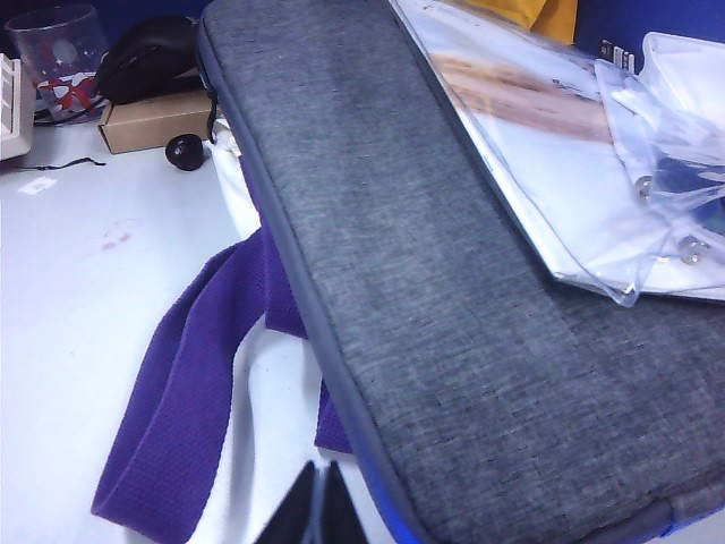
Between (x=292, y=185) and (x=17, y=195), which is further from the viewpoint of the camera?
(x=17, y=195)

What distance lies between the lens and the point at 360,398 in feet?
0.500

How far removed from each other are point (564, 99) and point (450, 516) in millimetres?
250

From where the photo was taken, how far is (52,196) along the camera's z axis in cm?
41.0

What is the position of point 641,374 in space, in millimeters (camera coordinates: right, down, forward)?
(81, 31, 153)

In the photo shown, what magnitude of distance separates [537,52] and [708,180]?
0.190m

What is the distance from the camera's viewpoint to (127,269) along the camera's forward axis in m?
0.333

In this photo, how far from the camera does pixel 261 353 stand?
10.59 inches

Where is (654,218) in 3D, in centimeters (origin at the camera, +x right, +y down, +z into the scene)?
(10.1, -1.8, 18.3)

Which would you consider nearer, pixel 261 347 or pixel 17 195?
pixel 261 347

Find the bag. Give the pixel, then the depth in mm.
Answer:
[452, 283], 183 mm

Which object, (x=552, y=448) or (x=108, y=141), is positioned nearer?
(x=552, y=448)

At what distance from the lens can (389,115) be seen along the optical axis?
269 mm

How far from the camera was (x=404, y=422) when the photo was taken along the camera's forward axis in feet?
0.473

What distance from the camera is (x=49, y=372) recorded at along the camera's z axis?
27.1 centimetres

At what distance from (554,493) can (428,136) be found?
17.5 cm

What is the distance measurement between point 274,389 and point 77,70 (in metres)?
0.421

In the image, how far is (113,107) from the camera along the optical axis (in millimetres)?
471
